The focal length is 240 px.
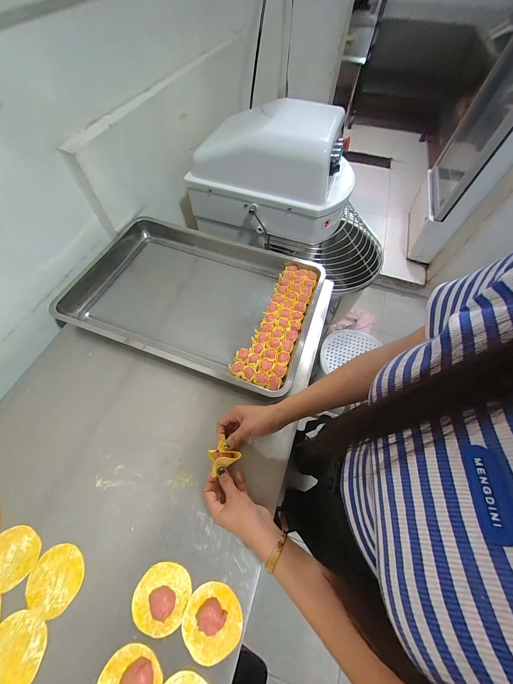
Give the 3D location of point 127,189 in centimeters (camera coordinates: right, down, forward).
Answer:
(-37.5, -44.3, 70.1)

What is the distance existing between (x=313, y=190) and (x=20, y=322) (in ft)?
3.03

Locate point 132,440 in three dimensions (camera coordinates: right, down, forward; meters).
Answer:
(-0.243, 0.193, 0.474)

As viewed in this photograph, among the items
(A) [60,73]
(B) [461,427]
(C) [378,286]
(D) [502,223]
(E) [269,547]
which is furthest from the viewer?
(C) [378,286]

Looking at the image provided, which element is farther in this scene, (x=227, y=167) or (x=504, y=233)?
(x=504, y=233)

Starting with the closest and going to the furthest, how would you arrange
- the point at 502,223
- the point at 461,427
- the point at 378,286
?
the point at 461,427 < the point at 502,223 < the point at 378,286

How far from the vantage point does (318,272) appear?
2.105 feet

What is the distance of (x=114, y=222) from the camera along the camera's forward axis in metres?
0.67

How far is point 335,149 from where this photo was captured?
68.9 cm

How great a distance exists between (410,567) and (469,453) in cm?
8.0

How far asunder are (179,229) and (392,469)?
764mm

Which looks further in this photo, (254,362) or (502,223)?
(502,223)

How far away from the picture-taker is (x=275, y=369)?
51.3 centimetres

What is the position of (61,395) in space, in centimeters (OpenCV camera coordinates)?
(-42.7, 11.7, 52.8)

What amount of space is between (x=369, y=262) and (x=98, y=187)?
86.8cm

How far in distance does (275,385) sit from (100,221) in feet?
2.10

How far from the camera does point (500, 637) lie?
114 mm

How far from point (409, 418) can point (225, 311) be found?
0.53m

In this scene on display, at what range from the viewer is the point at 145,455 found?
45.9 centimetres

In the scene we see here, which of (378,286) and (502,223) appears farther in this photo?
(378,286)

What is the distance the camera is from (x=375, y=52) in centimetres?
145.9

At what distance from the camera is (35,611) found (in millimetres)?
358

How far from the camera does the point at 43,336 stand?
0.59 m
